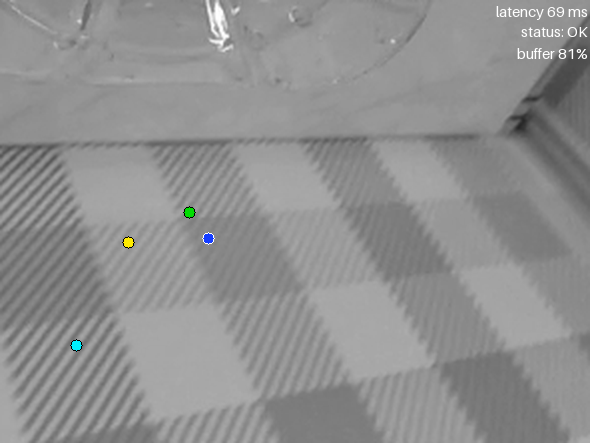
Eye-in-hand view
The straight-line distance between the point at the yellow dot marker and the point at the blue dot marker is 3 in.
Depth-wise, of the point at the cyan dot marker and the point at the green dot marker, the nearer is the point at the cyan dot marker.
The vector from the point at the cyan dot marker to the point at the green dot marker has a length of 7 in.
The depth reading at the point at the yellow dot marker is 25 in.
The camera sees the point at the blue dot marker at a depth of 27 in.
